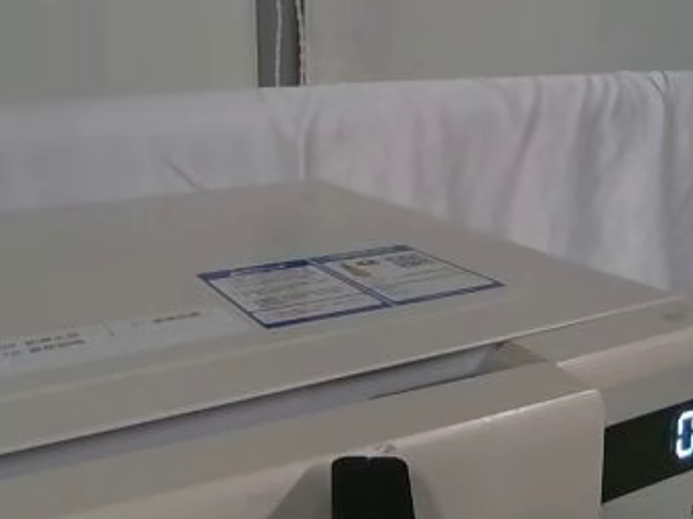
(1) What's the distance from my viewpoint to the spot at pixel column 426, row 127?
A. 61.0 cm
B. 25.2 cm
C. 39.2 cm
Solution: A
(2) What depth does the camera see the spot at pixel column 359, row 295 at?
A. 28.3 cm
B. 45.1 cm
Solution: A
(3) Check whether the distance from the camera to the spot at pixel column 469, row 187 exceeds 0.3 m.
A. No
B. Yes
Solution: B
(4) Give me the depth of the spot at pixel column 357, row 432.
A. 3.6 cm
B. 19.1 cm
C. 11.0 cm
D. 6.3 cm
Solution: B
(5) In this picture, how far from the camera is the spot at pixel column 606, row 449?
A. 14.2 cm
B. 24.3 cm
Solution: B
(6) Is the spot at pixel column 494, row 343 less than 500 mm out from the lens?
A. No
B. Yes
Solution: B
